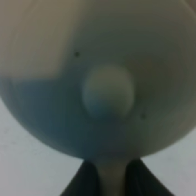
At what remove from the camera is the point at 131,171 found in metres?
0.094

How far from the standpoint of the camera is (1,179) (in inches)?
8.42

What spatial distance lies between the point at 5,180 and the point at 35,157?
4.0 centimetres

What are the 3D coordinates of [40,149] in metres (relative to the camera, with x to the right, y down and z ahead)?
(-0.045, 0.041, 0.195)

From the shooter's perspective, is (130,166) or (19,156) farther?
(19,156)

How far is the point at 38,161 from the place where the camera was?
0.659 feet

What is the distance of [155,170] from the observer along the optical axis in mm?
194

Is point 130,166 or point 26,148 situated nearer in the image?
point 130,166

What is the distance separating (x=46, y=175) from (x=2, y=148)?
0.042 m

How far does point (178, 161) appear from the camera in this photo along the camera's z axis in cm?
18.8

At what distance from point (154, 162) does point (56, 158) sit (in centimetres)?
7.7

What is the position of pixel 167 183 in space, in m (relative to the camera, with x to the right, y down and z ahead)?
(0.056, 0.069, 0.199)

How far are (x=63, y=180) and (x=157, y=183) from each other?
0.138 m

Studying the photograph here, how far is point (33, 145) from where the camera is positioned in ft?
0.634

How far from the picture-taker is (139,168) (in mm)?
95

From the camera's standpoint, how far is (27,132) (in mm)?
187

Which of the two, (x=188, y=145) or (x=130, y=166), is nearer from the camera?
(x=130, y=166)
